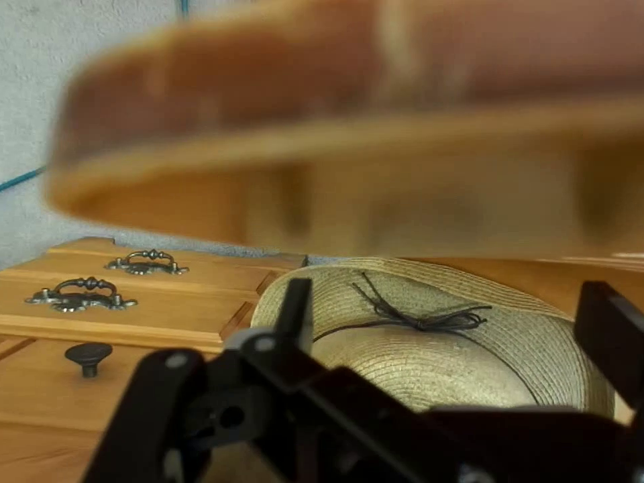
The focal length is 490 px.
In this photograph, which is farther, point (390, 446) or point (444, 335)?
point (444, 335)

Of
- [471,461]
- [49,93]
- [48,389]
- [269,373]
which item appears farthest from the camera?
[49,93]

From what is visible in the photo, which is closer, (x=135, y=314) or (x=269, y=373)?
(x=269, y=373)

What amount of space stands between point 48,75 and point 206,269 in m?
0.431

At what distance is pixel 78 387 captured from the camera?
1.136ft

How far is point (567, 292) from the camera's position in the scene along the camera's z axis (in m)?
0.396

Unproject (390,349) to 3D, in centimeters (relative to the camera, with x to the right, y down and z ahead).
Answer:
(4.9, 7.7, 35.1)

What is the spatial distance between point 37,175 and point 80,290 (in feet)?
1.309

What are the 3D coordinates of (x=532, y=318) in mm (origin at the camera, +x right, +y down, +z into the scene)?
(183, 67, 418)

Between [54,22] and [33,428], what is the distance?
0.733 meters

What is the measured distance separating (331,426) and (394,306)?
360mm

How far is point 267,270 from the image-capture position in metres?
0.719

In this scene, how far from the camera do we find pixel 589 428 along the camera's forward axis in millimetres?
88

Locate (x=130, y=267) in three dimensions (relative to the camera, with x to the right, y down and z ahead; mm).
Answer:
(-251, 34, 664)

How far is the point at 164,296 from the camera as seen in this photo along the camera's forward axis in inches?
22.36

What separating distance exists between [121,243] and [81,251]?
0.102 metres

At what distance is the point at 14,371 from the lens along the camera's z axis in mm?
367

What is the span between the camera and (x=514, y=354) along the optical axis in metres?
0.418

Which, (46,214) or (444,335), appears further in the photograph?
(46,214)

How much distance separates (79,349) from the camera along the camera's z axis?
371 millimetres

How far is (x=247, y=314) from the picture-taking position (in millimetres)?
539

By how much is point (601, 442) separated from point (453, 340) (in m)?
0.294

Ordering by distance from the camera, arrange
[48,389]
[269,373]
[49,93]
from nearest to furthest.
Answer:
[269,373], [48,389], [49,93]
